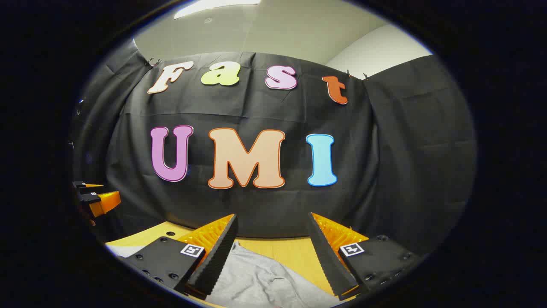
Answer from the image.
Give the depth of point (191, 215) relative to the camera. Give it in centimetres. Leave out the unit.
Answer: 58.8
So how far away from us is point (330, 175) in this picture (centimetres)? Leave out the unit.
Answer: 72.1
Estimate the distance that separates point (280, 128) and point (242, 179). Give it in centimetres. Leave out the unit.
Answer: 36.1
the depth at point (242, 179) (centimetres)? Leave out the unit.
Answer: 65.0
